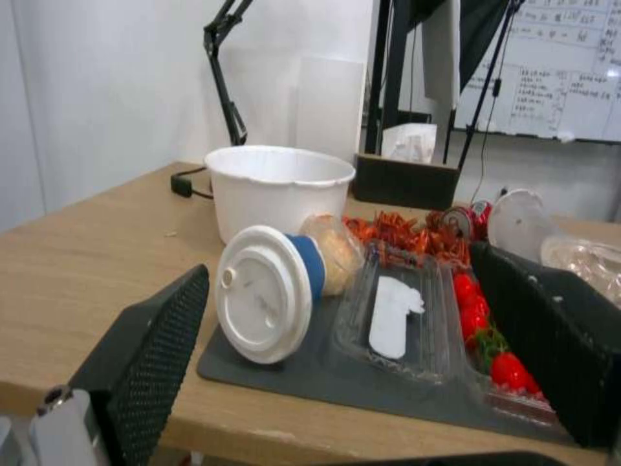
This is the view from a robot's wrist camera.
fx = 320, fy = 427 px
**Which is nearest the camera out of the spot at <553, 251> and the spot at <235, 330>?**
spot at <235, 330>

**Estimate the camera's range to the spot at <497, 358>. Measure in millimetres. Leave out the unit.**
261

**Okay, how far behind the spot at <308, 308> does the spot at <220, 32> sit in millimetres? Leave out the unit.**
408

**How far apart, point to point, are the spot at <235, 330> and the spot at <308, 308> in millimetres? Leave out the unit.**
61

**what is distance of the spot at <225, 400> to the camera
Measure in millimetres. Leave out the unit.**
233

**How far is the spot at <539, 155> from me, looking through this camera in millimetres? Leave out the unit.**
2689

